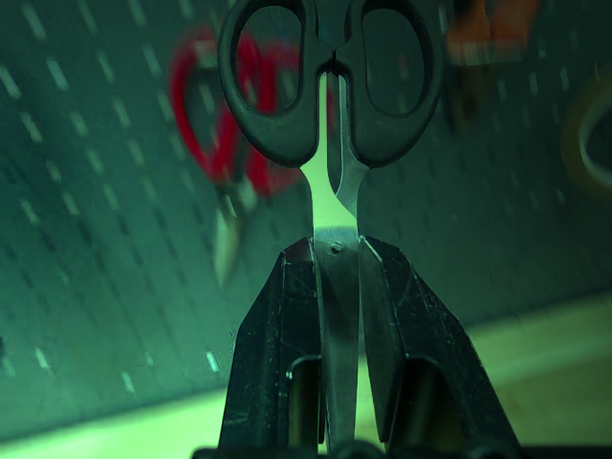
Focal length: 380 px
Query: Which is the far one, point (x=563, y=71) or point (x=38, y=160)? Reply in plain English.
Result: From the camera's viewpoint, the farther of point (x=563, y=71) and point (x=38, y=160) is point (x=563, y=71).
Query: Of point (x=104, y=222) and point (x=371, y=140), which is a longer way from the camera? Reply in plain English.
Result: Of point (x=104, y=222) and point (x=371, y=140), the camera is farther from point (x=104, y=222).
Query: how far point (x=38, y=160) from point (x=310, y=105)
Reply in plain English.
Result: Measured point to point, point (x=38, y=160) and point (x=310, y=105) are 21.1 centimeters apart.
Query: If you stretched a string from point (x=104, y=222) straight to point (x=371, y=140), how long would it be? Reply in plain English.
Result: The direct distance between point (x=104, y=222) and point (x=371, y=140) works out to 22.0 centimeters.
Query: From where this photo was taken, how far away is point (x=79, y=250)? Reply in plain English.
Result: The camera's distance to point (x=79, y=250) comes out to 25.9 centimeters.
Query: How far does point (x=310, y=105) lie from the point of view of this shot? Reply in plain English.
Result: Point (x=310, y=105) is at a depth of 9.4 centimeters.
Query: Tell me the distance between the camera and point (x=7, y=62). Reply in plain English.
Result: The camera sees point (x=7, y=62) at a depth of 20.0 centimeters.
